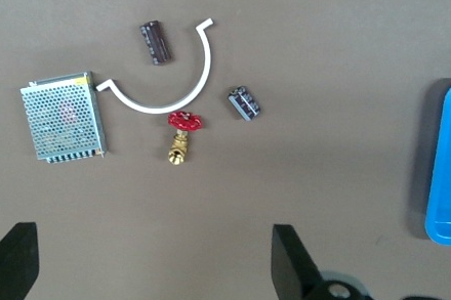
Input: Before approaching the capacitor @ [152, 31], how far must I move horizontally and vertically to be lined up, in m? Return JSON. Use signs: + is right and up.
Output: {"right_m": -0.030, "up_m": 0.121}
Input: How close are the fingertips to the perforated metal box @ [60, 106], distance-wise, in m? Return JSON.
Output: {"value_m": 0.450}
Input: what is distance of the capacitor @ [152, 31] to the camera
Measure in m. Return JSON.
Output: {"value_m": 0.581}
